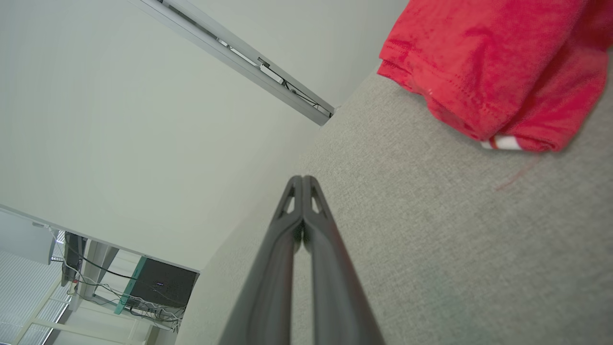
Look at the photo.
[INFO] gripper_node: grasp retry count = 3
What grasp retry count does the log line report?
The log line reports a grasp retry count of 3.

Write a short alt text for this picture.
A robot gripper with its fingertips together above a grey surface, with red fabric lying nearby.

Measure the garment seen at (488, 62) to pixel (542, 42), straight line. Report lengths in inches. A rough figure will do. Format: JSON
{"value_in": 1}

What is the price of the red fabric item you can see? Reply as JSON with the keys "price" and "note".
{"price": null, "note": "The price can't be told from the photo."}

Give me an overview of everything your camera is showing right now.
My gripper's two grey fingers point over a plain grey surface, with their tips close together. A piece of red fabric with a small white patch lies at the upper right. To the left there is a large pale panel with a metal rail, and beyond it some loose cables and a dark panel.

